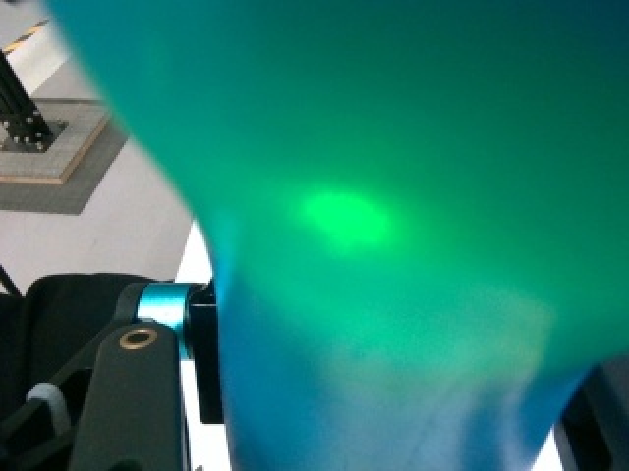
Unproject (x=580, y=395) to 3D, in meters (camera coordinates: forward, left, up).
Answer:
(0.068, -0.042, -0.025)

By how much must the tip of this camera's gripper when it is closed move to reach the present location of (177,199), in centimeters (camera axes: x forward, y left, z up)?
(114.4, 41.1, 11.4)

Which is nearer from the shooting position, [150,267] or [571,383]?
[571,383]

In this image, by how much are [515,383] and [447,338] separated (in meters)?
0.013

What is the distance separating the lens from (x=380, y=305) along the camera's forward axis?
62 mm

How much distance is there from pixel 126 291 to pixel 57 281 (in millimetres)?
321

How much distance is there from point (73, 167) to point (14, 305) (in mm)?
1177

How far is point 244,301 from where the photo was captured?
0.226ft

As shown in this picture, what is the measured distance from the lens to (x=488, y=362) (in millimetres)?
62

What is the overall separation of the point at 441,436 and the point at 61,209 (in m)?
1.403

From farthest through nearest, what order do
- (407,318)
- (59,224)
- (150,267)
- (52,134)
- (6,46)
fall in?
(6,46), (52,134), (59,224), (150,267), (407,318)

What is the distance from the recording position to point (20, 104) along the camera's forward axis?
130.6 centimetres

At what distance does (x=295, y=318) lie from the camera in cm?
6.4

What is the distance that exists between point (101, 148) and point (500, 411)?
158.5 cm

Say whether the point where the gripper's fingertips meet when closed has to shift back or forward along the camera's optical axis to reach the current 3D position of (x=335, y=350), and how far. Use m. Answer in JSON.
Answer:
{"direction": "back", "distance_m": 0.049}

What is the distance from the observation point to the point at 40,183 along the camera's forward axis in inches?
51.59

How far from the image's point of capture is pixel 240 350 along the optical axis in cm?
7.1

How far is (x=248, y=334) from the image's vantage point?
2.73 inches

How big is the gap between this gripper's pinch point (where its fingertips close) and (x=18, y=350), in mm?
293

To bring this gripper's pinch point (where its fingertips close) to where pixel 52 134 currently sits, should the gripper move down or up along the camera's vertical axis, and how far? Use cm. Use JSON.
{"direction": "up", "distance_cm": 35.2}

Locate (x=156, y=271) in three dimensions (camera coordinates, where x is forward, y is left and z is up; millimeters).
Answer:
(1081, 404, -93)

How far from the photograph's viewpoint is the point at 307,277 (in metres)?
0.063

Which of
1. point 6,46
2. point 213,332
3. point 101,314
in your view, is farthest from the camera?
point 6,46

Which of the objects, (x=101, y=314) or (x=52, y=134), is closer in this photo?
(x=101, y=314)

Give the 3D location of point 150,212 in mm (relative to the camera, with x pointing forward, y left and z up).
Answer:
(1221, 473, 65)

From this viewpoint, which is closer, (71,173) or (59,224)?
(59,224)
